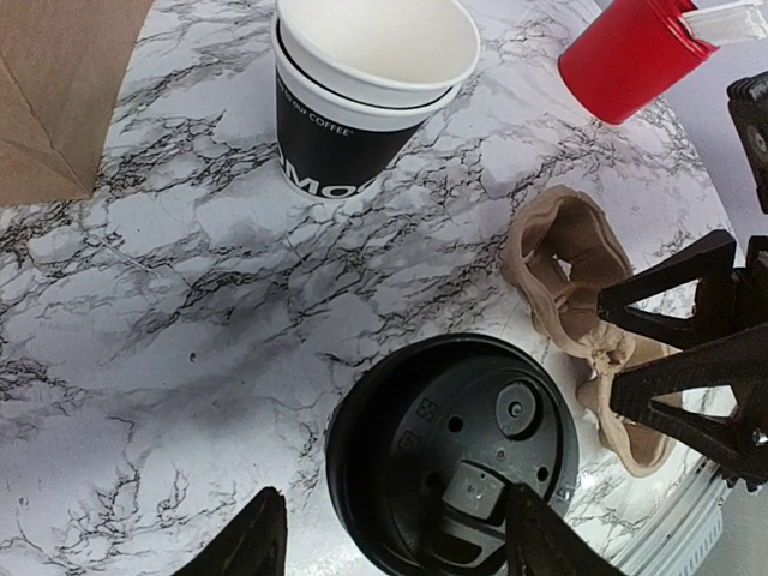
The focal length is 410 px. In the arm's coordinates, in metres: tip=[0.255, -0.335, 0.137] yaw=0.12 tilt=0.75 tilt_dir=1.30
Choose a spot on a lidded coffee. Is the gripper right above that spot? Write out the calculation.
Lidded coffee: at (451, 468)
Spot straight below the gripper: (387, 501)
Gap right in the image: about 0.019 m
Gap up in the image: about 0.008 m
Image right, in the arm's axes = (cos(yaw), sin(yaw)) = (cos(0.12), sin(0.12)) = (0.993, 0.120)
Image up, in the arm's axes = (-sin(yaw), cos(yaw)) = (-0.120, 0.993)
Move = gap right * image right + gap up * image up = 0.019 * (0.993, 0.120) + 0.008 * (-0.120, 0.993) = (0.018, 0.010) m
Target = tip + move = (0.255, -0.335) + (0.018, 0.010) = (0.273, -0.325) m
Distance to move = sqrt(0.018^2 + 0.010^2) = 0.021 m
Lined up (within 0.02 m)? 0.021 >= 0.02, so no
